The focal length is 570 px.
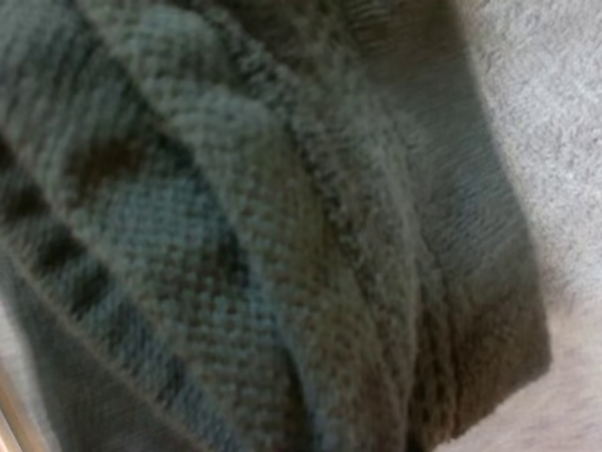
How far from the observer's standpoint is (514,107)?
177mm

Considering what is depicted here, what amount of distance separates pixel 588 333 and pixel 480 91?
0.290ft

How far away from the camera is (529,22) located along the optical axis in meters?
0.171

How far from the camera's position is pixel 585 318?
188 mm

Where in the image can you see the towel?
[282, 236]

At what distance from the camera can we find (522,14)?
171 millimetres

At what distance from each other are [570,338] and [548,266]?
1.21 inches

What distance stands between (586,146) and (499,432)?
0.333 ft

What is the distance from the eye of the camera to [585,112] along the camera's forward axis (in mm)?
174

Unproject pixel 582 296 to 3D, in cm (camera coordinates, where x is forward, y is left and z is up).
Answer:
(18.6, -8.7, -1.9)

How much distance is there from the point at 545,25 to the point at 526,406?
124 millimetres

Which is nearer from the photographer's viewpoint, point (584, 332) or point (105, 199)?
point (105, 199)

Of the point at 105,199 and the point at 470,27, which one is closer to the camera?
the point at 105,199

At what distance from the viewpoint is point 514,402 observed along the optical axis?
198mm

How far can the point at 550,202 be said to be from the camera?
181 millimetres

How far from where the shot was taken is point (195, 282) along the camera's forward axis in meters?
0.100

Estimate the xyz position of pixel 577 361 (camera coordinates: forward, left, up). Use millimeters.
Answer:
(191, -87, -41)

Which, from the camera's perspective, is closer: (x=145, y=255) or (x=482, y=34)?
(x=145, y=255)
